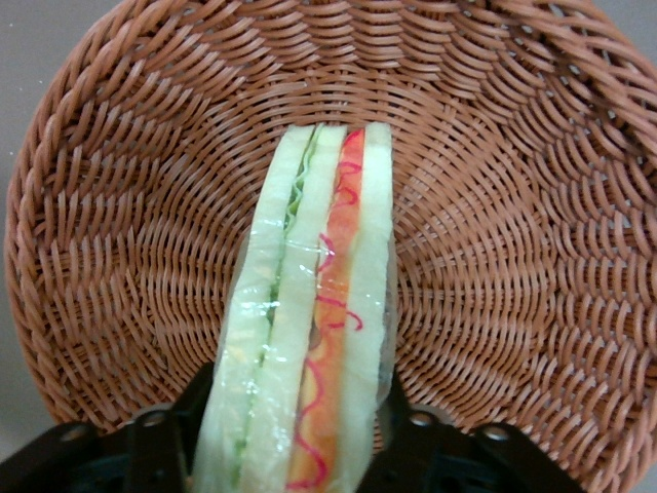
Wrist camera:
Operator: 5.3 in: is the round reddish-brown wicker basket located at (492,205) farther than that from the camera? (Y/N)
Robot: Y
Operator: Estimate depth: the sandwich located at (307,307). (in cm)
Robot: 12.8 cm
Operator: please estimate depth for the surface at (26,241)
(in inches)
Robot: 6.7 in
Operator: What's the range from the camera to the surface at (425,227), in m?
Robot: 0.198 m
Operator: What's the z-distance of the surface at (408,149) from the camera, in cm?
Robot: 19.0 cm
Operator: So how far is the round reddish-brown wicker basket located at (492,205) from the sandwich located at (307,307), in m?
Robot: 0.114 m
